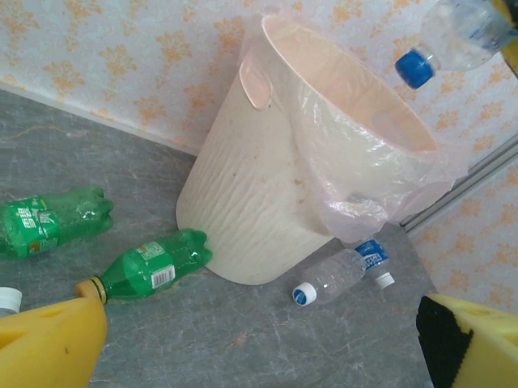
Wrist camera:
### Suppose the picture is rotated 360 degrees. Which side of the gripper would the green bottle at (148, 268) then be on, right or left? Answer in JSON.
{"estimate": "left"}

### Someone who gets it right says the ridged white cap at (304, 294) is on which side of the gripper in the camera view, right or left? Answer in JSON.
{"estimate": "right"}

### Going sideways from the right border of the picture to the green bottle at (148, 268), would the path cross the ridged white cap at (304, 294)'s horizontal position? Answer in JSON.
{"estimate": "yes"}

